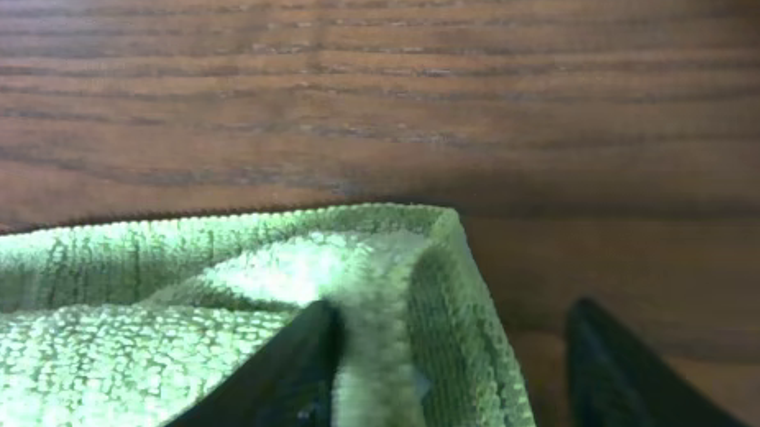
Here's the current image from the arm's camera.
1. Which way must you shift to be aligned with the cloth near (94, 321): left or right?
Left, no doubt.
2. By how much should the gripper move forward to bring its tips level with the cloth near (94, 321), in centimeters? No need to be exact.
About 1 centimeter along the axis.
